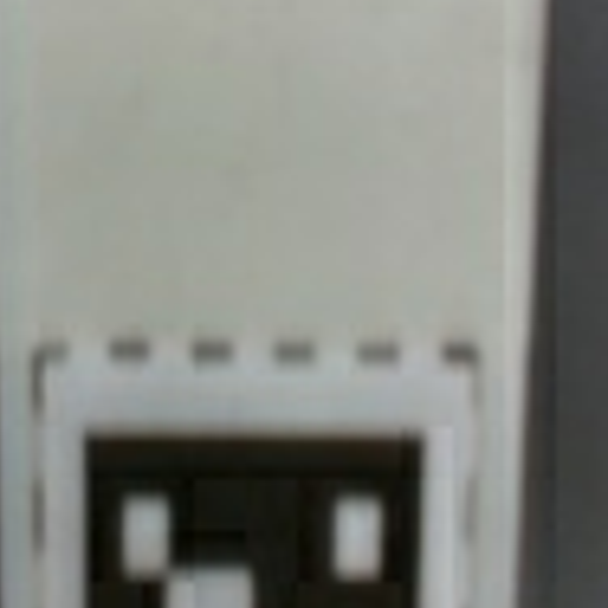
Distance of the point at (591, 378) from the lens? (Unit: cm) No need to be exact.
11 centimeters.
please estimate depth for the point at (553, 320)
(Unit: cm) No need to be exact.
11 centimeters.
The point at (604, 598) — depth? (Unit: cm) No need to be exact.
11 centimeters.
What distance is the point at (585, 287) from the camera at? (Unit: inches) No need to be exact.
4 inches.
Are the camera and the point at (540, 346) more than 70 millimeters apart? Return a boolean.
True
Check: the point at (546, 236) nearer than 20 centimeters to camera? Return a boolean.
True
